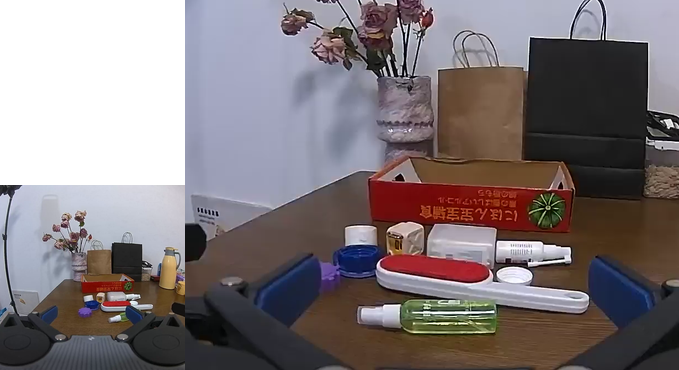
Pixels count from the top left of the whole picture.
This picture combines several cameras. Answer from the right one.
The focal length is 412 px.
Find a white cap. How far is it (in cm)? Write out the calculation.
Pixel: (514, 276)
Edge pixels: (495, 273), (532, 276)
Size in pixels = sqrt((532 - 495)^2 + (276 - 273)^2) = 37 px
Actual size ≈ 4.2 cm
Depth = focal length * actual size / size in pixels = 412 * 4.2 / 37 = 46.8 cm
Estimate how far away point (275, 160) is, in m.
1.164
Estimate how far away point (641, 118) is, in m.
0.765
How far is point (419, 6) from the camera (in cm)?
77.5
